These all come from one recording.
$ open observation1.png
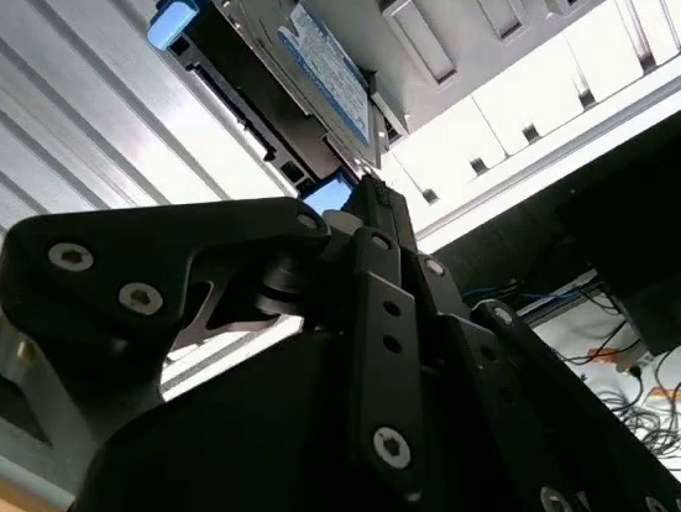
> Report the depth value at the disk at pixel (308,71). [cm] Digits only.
18.6
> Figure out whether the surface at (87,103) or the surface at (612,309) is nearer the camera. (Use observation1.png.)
surface at (87,103)
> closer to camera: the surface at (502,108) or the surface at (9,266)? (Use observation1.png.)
surface at (9,266)
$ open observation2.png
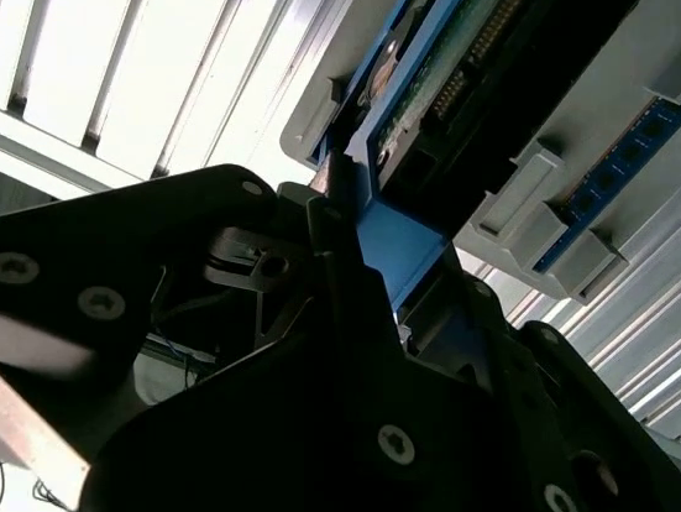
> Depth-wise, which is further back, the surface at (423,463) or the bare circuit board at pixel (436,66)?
bare circuit board at pixel (436,66)
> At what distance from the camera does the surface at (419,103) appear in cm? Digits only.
11.6
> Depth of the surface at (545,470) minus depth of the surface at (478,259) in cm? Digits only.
-22.8
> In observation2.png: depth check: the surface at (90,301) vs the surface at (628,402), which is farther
surface at (628,402)
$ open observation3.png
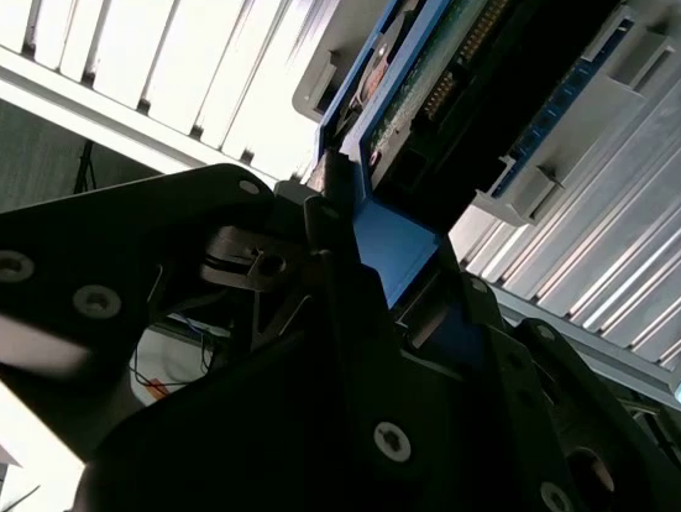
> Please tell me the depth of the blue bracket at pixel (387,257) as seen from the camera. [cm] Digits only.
13.2
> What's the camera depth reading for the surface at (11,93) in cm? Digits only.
33.5
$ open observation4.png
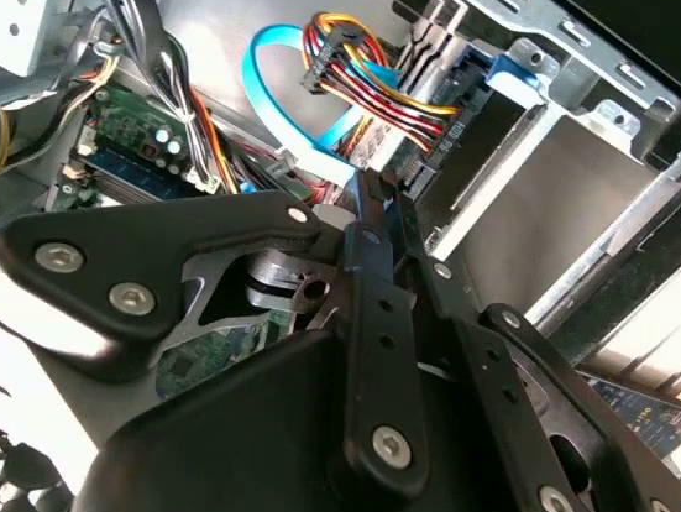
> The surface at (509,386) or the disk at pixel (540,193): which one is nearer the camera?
surface at (509,386)
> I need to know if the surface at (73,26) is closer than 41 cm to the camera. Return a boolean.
True
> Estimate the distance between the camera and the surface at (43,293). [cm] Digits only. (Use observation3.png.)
6.7
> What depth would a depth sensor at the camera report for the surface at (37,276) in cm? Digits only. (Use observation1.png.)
6.9
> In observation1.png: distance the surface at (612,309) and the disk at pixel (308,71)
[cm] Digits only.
131.8
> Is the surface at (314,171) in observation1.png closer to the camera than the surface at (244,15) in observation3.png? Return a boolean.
True
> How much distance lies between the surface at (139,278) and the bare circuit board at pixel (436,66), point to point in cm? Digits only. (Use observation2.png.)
8.3
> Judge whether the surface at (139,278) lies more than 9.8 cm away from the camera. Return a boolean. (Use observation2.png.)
False
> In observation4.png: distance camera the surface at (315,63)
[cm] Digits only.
15.6
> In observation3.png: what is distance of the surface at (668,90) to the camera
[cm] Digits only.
33.9
